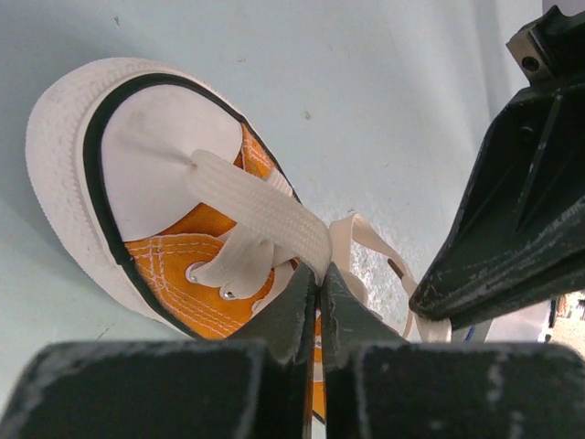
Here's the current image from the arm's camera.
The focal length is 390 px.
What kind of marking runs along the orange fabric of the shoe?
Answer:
Lines of light-coloured stitching run along the orange fabric.
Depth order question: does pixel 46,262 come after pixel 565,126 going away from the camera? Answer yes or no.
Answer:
yes
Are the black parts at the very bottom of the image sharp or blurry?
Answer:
Blurry, out of focus
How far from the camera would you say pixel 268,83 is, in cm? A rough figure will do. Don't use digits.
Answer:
twenty-one centimetres
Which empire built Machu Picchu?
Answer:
The Inca Empire
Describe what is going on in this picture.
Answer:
A black gripper is holding a pale shoelace above an orange sneaker with a white toe cap. The shoe rests on a light grey-blue surface, and another black gripper-like part reaches in from the right near a loop of lace.
